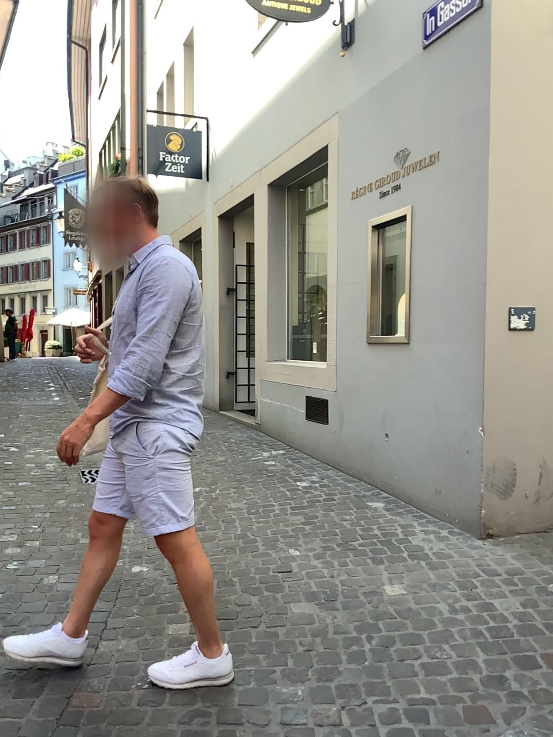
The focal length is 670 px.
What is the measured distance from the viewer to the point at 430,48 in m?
3.87

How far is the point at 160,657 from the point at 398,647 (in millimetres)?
873

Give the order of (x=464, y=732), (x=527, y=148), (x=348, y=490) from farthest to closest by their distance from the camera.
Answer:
1. (x=348, y=490)
2. (x=527, y=148)
3. (x=464, y=732)

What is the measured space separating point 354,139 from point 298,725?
3899 mm

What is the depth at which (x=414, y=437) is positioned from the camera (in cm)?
410

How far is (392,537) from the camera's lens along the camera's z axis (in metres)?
3.55

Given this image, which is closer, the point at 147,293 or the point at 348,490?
the point at 147,293

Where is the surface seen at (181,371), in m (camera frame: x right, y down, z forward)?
(-0.31, 0.01, 2.17)

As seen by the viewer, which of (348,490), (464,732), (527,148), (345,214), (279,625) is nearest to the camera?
(464,732)

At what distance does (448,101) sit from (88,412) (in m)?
2.80

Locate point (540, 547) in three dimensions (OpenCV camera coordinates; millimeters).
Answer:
(1325, 900, 3350)

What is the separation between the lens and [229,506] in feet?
14.0

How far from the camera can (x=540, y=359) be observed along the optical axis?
3519mm

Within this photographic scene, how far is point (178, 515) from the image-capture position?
7.07ft

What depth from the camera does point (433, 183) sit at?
386cm

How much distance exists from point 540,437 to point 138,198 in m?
2.47

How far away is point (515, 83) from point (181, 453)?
265 cm

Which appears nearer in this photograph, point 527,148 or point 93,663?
point 93,663

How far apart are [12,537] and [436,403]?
2486 millimetres

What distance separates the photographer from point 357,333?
187 inches

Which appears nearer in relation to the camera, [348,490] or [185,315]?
[185,315]

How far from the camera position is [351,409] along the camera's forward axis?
16.0 feet

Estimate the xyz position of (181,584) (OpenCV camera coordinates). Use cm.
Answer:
(-31, 72, 221)
